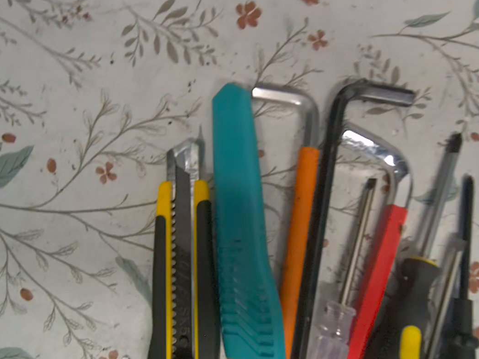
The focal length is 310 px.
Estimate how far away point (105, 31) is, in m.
0.19
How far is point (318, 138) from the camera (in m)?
0.18
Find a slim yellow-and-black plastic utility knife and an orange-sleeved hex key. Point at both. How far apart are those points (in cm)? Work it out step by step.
Slim yellow-and-black plastic utility knife: pixel (185, 341), depth ≈ 16.2 cm
Orange-sleeved hex key: pixel (268, 93), depth ≈ 18.1 cm
Gap across the image ≈ 13.7 cm
Depth gap = 18.1 - 16.2 = 1.9 cm
Distance = √(gap across the image² + depth gap²) = √(13.7² + 1.9²) = 13.8 cm
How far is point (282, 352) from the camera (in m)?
0.15
